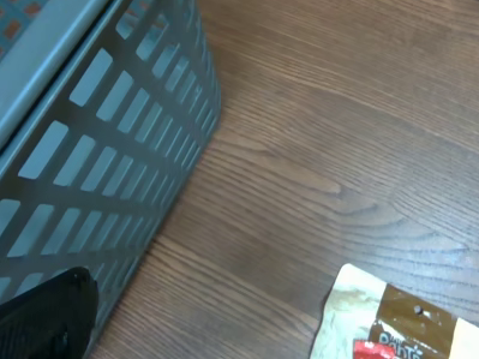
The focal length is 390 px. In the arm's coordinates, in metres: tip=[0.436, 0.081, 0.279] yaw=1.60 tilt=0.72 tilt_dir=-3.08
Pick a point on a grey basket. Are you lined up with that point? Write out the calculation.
Grey basket: at (61, 157)
Where the gripper would land if lowered straight down: (303, 268)
Gap right in the picture ~ -0.115 m
Gap up in the picture ~ 0.052 m
Picture right, in the arm's axes = (cos(yaw), sin(yaw)) = (cos(1.60), sin(1.60)) = (-0.029, 1.000)
Picture up, in the arm's axes = (-sin(yaw), cos(yaw)) = (-1.000, -0.029)
Move = gap right * picture right + gap up * picture up = -0.115 * (-0.029, 1.000) + 0.052 * (-1.000, -0.029) = (-0.049, -0.117) m
New position = tip + move = (0.436, 0.081) + (-0.049, -0.117) = (0.387, -0.036) m
Length of the move = sqrt((-0.049)**2 + (-0.117)**2) = 0.127 m
Lined up (within 0.02 m)? 0.127 >= 0.02, so no
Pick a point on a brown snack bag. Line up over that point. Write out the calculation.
Brown snack bag: at (373, 313)
Where the gripper would land if lowered straight down: (303, 268)
Gap right in the picture ~ 0.063 m
Gap up in the picture ~ -0.039 m
Picture right, in the arm's axes = (cos(yaw), sin(yaw)) = (cos(1.60), sin(1.60)) = (-0.029, 1.000)
Picture up, in the arm's axes = (-sin(yaw), cos(yaw)) = (-1.000, -0.029)
Move = gap right * picture right + gap up * picture up = 0.063 * (-0.029, 1.000) + (-0.039) * (-1.000, -0.029) = (0.037, 0.064) m
New position = tip + move = (0.436, 0.081) + (0.037, 0.064) = (0.473, 0.145) m
Length of the move = sqrt(0.037**2 + 0.064**2) = 0.074 m
Lined up before the move (within 0.02 m)? 0.074 >= 0.02, so no
